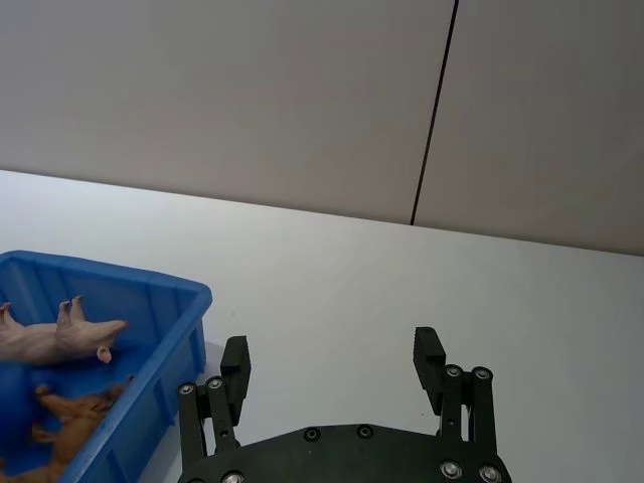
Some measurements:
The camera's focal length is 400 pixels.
What's the z-distance of the spot at (472, 73) from the camera? Measure in inches. Format: JSON
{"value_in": 16.9}
What's the z-distance of the spot at (473, 197) from the camera? Measure in inches. Format: JSON
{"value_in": 19.8}
What's the z-distance of the spot at (549, 318) from the camera? Measure in inches. Format: JSON
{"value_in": 15.4}
